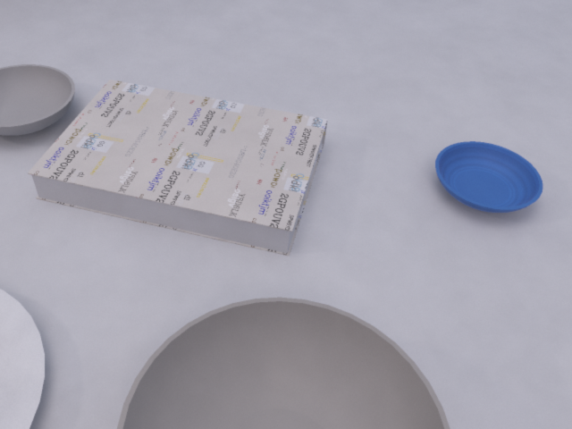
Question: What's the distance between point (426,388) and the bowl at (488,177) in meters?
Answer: 0.261

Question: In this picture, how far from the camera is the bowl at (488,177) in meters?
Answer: 0.513

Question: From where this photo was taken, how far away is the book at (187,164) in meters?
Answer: 0.460

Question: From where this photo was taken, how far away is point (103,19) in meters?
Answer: 0.692

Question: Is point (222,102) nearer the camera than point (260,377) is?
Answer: no

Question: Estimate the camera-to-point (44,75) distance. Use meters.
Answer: 0.558

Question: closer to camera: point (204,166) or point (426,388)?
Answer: point (426,388)

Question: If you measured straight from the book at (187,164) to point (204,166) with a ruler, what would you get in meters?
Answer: 0.014

